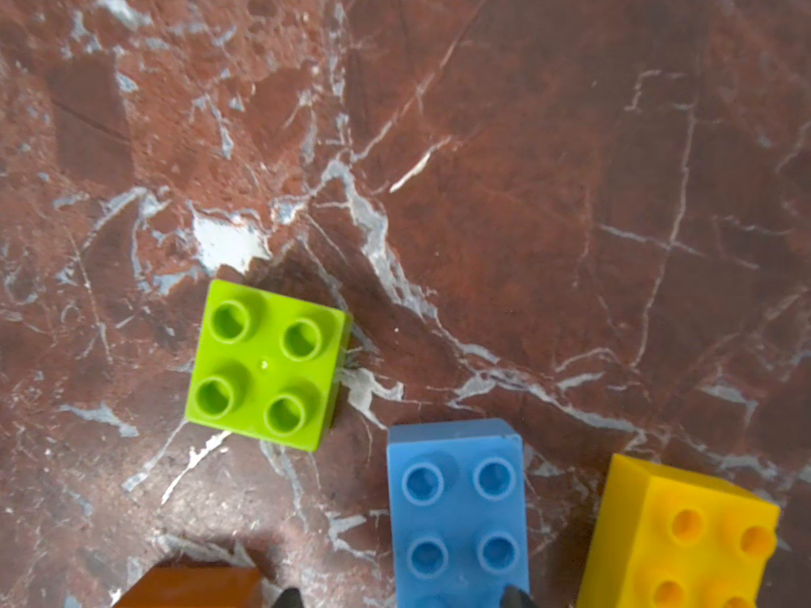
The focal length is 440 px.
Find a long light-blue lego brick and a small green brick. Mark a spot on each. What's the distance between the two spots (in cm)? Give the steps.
Long light-blue lego brick: at (456, 463), depth ~ 10.2 cm
Small green brick: at (273, 340), depth ~ 10.1 cm
Difference in the image plane ~ 5.0 cm
Depth difference = 10.2 - 10.1 = 0.1 cm
Distance = sqrt(difference in the image plane**2 + depth difference**2) = sqrt(5.0**2 + 0.1**2) = 5.0 cm
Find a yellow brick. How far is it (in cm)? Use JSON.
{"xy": [683, 547], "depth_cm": 10.4}
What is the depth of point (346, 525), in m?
0.124
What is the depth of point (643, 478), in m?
0.106
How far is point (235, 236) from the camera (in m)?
0.119
